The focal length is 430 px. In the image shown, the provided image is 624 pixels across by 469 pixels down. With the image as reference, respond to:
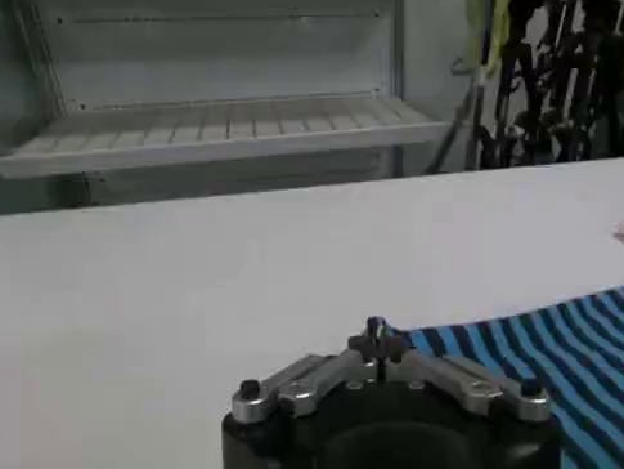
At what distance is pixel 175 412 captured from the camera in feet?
0.74

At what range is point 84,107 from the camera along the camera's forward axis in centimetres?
114.6

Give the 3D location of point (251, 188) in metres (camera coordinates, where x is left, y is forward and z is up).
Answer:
(0.173, 1.272, 0.133)

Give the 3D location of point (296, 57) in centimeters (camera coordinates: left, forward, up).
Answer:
(3.9, 117.5, 48.4)

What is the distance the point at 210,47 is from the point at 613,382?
116.0 centimetres

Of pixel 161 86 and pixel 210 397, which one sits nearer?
pixel 210 397

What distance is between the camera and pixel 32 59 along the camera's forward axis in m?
1.07

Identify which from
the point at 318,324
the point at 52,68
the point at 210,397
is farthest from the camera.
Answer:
the point at 52,68

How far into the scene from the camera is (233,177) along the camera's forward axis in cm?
125.1

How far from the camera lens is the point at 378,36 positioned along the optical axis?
118.0 cm

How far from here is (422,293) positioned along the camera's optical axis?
0.30 m

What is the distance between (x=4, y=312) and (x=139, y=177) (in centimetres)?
95.6

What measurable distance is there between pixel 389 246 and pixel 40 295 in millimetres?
271

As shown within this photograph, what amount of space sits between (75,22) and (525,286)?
1183 mm

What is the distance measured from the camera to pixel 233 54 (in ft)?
3.77

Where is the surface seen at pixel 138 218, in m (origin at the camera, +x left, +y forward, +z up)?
(0.171, 0.440, 0.016)

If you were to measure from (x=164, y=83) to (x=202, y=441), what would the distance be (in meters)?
1.12

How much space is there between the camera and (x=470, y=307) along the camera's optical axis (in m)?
0.28

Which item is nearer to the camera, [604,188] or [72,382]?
[72,382]

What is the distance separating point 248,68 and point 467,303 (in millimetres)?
1049

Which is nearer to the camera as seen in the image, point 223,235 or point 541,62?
point 223,235

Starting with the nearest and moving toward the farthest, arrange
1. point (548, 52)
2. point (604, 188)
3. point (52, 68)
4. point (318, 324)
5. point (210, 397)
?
point (210, 397) < point (318, 324) < point (604, 188) < point (548, 52) < point (52, 68)

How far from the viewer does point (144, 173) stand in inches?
47.61
